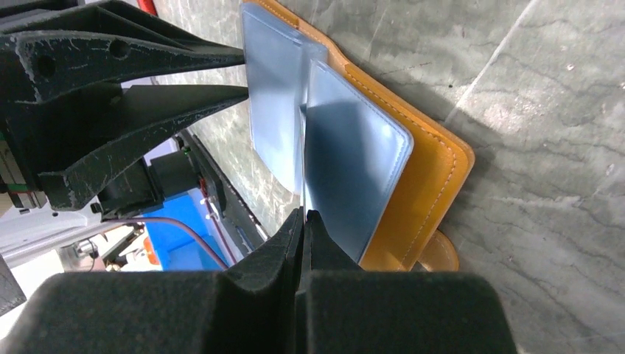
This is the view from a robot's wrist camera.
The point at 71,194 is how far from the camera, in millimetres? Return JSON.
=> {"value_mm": 133}
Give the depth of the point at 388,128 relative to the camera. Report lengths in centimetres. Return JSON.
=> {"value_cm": 10.5}
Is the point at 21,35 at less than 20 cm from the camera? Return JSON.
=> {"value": true}
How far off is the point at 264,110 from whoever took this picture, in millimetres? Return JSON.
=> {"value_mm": 186}
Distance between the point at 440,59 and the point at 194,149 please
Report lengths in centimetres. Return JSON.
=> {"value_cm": 43.9}
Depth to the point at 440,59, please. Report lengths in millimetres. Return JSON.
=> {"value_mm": 95}
